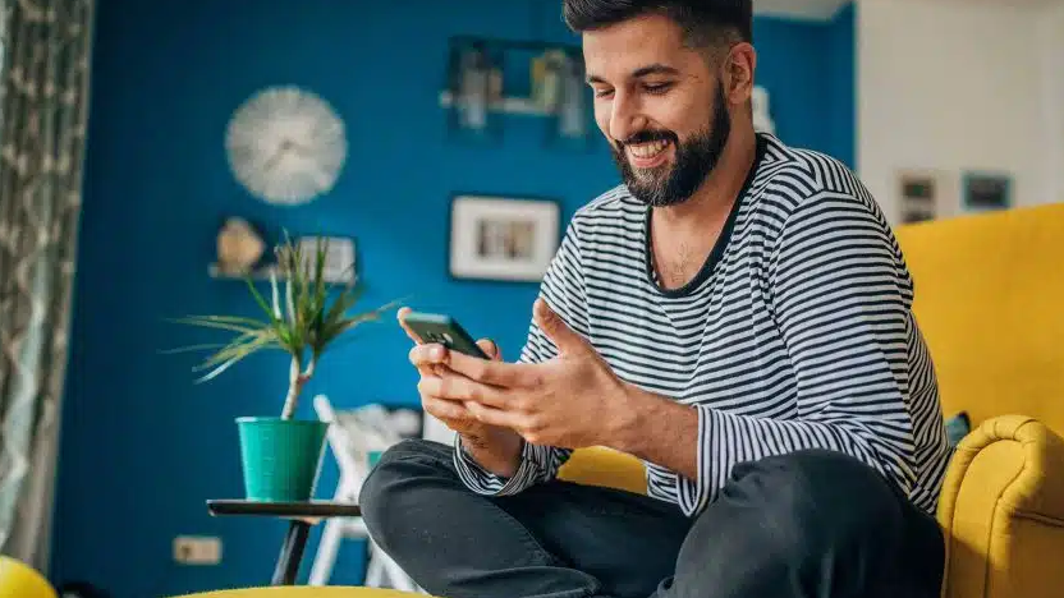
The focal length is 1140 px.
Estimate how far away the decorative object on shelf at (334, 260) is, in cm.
477.7
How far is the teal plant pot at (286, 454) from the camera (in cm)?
228.5
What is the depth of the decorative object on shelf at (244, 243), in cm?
466.8
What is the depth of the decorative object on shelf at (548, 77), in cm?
491.4
